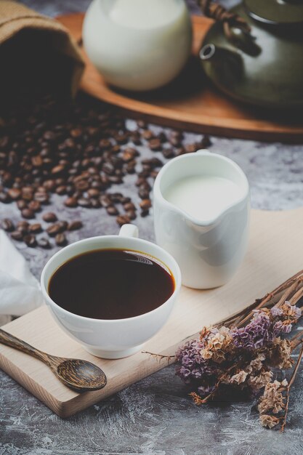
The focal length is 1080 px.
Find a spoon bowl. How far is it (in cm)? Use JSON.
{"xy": [81, 375], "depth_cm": 70.6}
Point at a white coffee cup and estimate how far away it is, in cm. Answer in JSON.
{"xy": [112, 329], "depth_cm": 68.2}
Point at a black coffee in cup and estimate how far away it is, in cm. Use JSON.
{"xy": [112, 284], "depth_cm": 71.9}
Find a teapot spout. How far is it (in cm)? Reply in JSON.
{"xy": [221, 62], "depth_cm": 98.4}
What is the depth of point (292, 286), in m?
0.76
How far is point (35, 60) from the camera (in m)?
1.08
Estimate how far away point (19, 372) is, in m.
0.72
